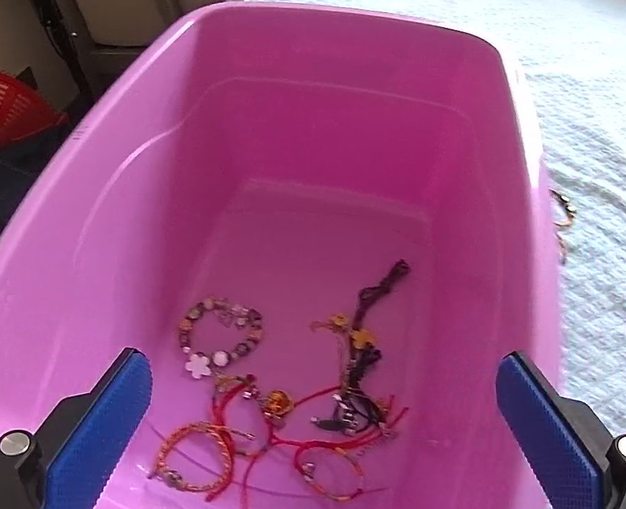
<question>Checking: how far is the spot at pixel (330, 176) from my camera right now?</question>
<answer>About 41.3 cm.</answer>
<question>What is the distance between the camera and the spot at pixel (181, 274)?</question>
<answer>About 35.6 cm.</answer>
<question>Need depth of the spot at pixel (341, 114) from the camera.</question>
<answer>About 35.7 cm.</answer>
